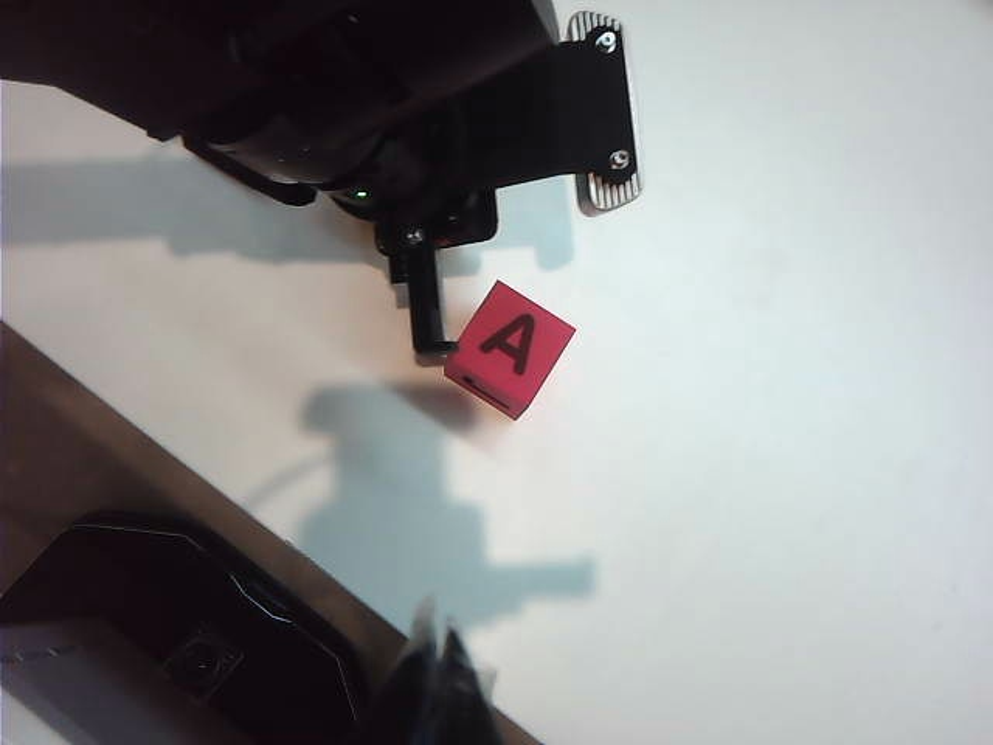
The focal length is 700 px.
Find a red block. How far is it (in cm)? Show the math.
Location: (512, 342)
Endpoints: (467, 325), (547, 375)
Size in the image = √((547 - 467)² + (375 - 325)²) = 94 px
Actual size ≈ 5.0 cm
Distance from the camera = focal length · actual size / size in the image = 700 · 5.0 / 94 = 37.2 cm
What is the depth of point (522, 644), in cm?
38.8
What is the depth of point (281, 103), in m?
0.185
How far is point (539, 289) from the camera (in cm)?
43.1
